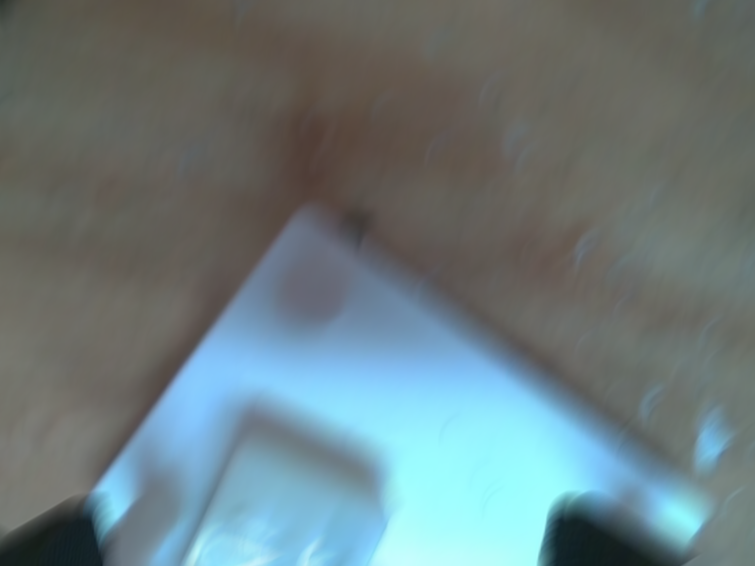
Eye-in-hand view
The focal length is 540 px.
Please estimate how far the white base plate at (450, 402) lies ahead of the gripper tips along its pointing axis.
Roughly 7.0 cm.

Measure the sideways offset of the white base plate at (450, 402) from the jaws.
3.8 cm right.

